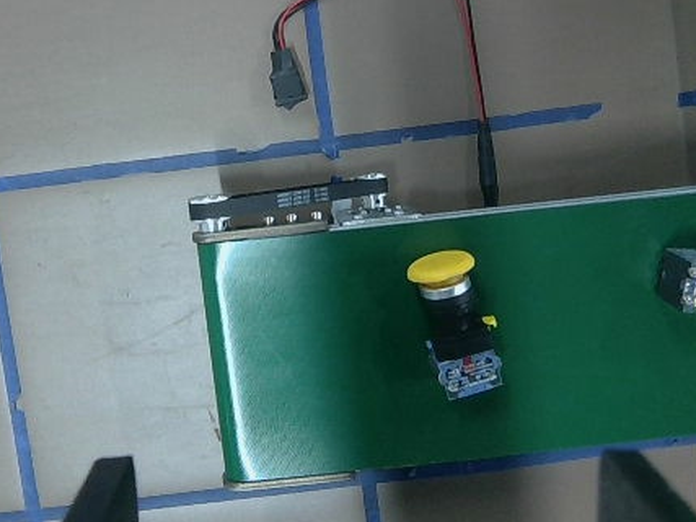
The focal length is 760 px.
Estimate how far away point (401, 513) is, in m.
0.541
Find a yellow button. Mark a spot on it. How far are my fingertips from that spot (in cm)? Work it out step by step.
Where the fingertips would meet: at (361, 470), depth ≈ 16.0 cm
Yellow button: at (437, 269), depth ≈ 44.2 cm
Forward = object depth - fingertip depth = 44.2 - 16.0 = 28.2 cm
Right of the fingertips ≈ 6.6 cm
Down from the fingertips ≈ -1.6 cm
Distance = √(forward² + right² + down²) = √(28.2² + 6.6² + (-1.6)²) = 29.0 cm
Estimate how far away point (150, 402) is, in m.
0.532
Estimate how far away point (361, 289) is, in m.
0.450
